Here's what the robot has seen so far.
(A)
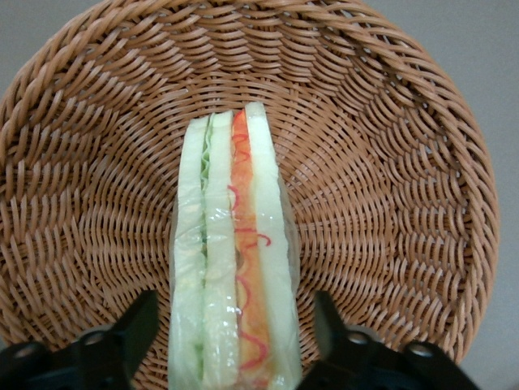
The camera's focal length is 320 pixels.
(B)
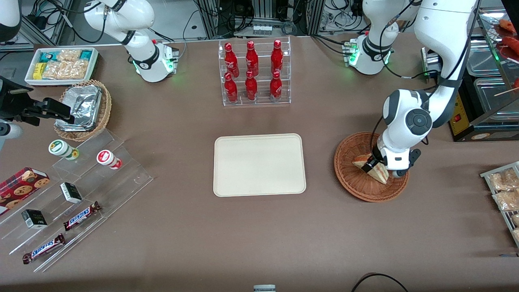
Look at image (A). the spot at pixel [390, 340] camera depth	8.2 inches
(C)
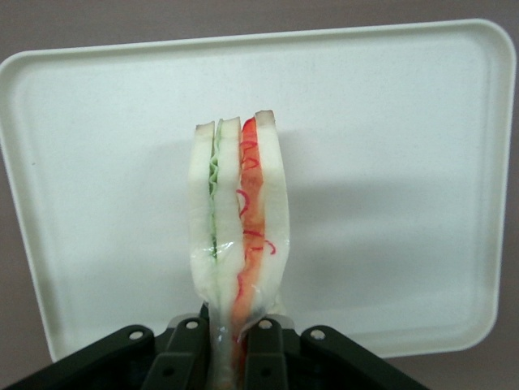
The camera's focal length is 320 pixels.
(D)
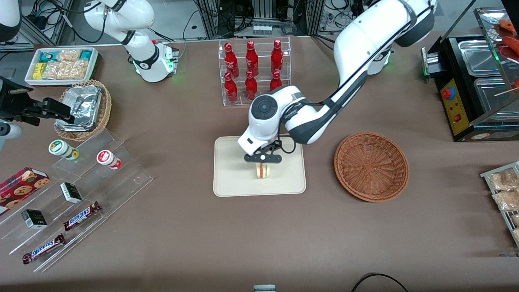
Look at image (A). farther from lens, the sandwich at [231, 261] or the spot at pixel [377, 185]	the spot at pixel [377, 185]
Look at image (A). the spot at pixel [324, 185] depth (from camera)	8.2 inches
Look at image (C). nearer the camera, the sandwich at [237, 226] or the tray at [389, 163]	the sandwich
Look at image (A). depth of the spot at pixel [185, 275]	5.1 inches
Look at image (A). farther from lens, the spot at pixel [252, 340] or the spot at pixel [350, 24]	the spot at pixel [350, 24]
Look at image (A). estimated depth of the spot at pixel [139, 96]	7.7 inches
